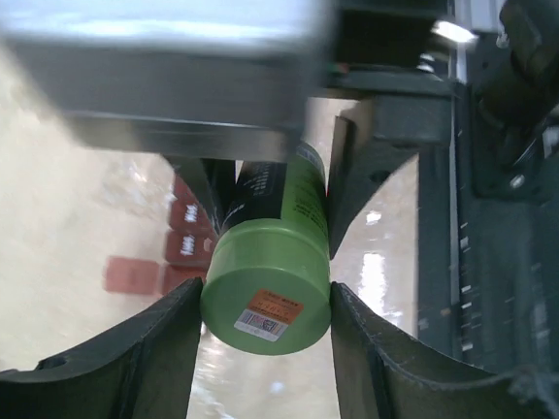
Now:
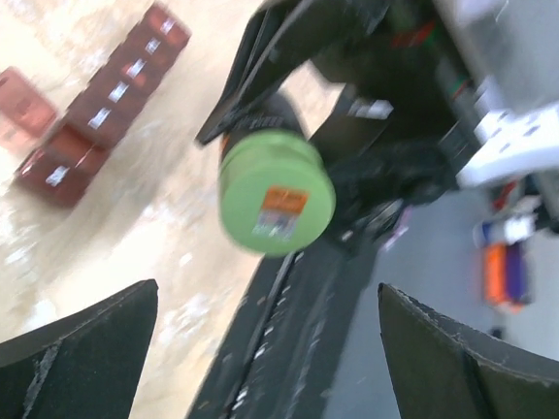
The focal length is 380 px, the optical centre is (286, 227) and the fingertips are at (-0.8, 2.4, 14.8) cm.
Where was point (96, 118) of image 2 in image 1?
[186, 246]
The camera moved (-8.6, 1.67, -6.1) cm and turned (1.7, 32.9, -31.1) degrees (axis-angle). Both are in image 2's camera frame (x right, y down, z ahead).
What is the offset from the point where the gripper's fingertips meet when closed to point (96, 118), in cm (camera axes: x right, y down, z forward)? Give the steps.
In image 1: (186, 246)
Lens distortion: small
With the camera's turn undone = (186, 246) rotated by (-1.7, -32.9, 31.1) degrees = (-112, 114)
Disparity in x = -112 - 96 = -208 px
Pixels from centre = -112 - 286 = -398 px
Depth = (focal length × move right - pixels from centre × move ahead) / disparity = (380 × (-8.6) - (-398) × (-6.1)) / (-208) = (-3268 - 2427.8) / (-208) = -5695.8 / (-208) = 27.4 cm
Right of the camera ≈ -13.9 cm
Down from the camera ≈ -7.9 cm
Offset = (right, down, depth) - fingertips = (-13.9, -7.9, 27.4) - (-0.8, 2.4, 14.8) = (-13.1, -10.3, 12.6) cm
Between the fingers? no
